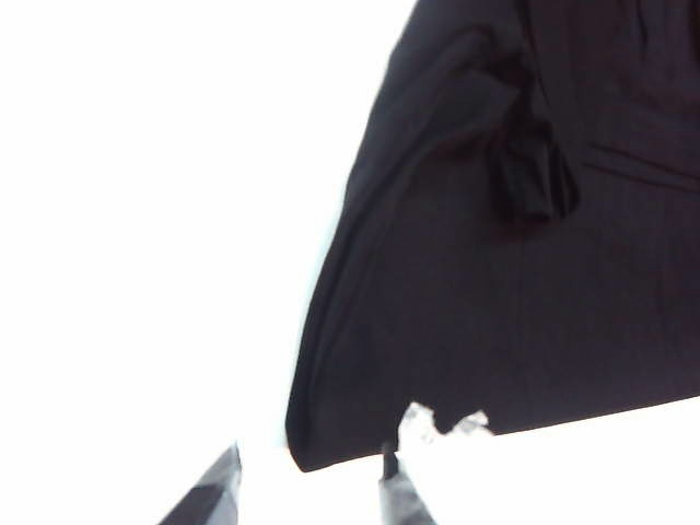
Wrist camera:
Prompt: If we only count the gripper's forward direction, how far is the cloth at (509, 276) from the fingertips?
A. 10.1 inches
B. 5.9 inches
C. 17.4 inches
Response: B. 5.9 inches

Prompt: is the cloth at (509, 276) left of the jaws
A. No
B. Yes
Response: A. No

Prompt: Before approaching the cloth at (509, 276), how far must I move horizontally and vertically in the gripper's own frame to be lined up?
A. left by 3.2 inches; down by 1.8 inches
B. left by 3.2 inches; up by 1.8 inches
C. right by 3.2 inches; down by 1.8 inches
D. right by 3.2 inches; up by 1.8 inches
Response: C. right by 3.2 inches; down by 1.8 inches

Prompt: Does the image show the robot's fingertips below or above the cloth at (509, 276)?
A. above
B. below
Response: B. below

